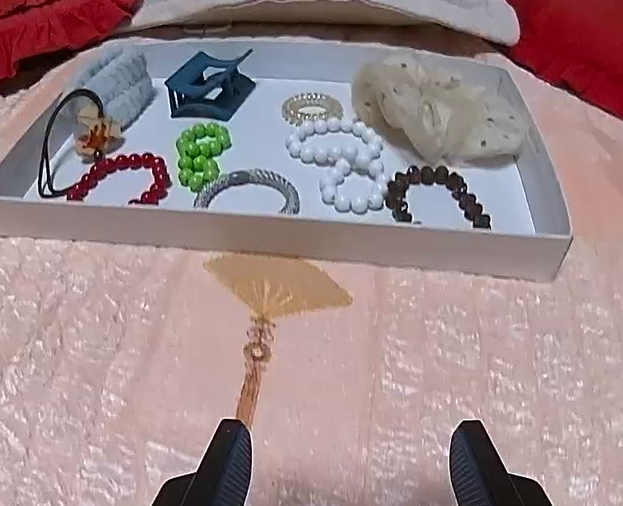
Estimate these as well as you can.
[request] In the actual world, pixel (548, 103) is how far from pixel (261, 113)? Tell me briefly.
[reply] The distance from pixel (548, 103) to pixel (261, 113) is 232 millimeters.
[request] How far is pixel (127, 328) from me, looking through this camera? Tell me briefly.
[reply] Pixel (127, 328) appears at a camera distance of 229 millimeters.
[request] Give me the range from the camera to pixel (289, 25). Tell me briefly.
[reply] Pixel (289, 25) appears at a camera distance of 499 millimeters.
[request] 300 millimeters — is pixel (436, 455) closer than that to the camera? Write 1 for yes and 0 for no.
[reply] 1
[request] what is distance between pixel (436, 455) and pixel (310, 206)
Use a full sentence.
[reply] A straight line from pixel (436, 455) to pixel (310, 206) would be 157 millimeters long.
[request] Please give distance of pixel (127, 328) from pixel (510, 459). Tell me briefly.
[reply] The distance separating pixel (127, 328) and pixel (510, 459) is roughly 182 millimeters.
